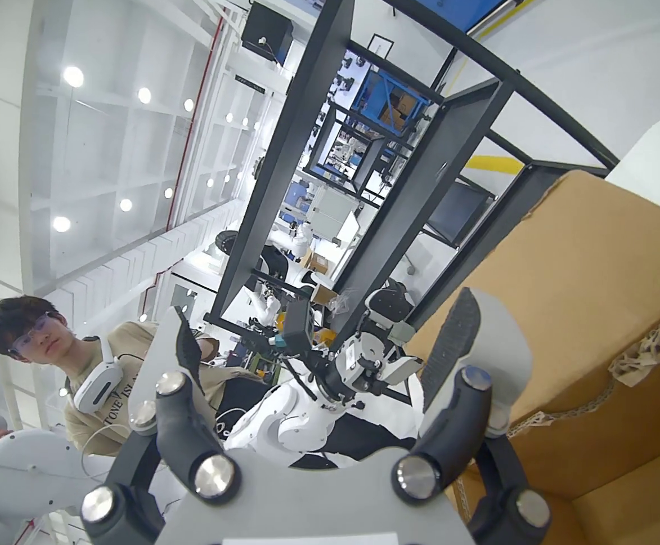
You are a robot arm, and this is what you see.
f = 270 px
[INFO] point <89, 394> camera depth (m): 0.684
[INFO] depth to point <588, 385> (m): 0.161
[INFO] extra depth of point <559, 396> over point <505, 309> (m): 0.081
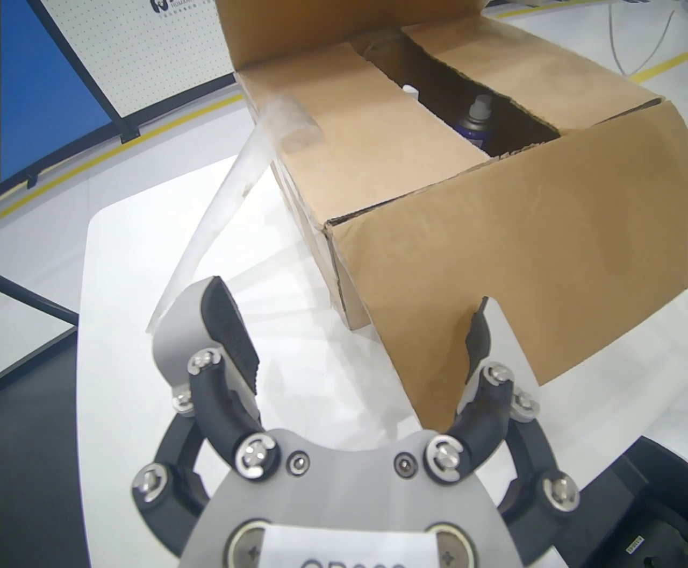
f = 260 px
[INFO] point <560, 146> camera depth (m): 0.154
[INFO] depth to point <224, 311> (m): 0.101
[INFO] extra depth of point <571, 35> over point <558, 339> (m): 1.804
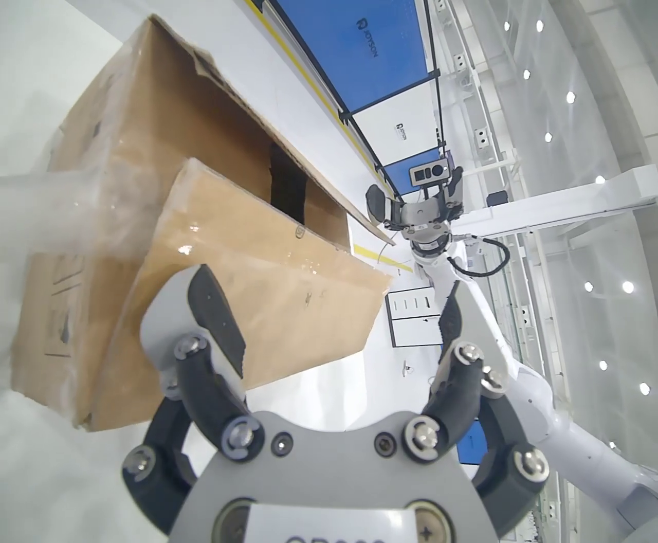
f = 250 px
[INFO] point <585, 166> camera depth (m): 4.234
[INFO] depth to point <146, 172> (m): 0.132
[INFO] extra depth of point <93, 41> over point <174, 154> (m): 0.088
